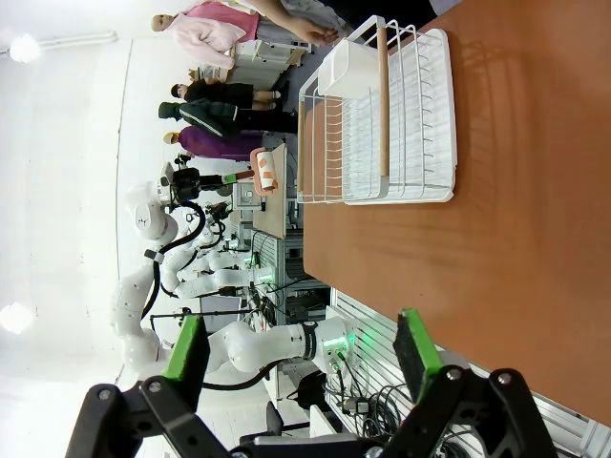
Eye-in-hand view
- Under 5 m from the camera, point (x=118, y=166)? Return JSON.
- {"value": true}
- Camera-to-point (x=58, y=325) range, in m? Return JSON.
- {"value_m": 3.27}
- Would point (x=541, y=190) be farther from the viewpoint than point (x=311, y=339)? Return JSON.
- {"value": false}
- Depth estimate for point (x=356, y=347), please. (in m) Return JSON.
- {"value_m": 1.08}
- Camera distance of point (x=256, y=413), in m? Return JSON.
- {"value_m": 2.93}
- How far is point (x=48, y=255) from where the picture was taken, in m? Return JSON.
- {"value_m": 3.23}
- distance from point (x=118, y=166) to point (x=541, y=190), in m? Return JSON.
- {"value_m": 3.98}
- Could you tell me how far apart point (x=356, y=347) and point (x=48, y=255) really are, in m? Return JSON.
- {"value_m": 3.82}
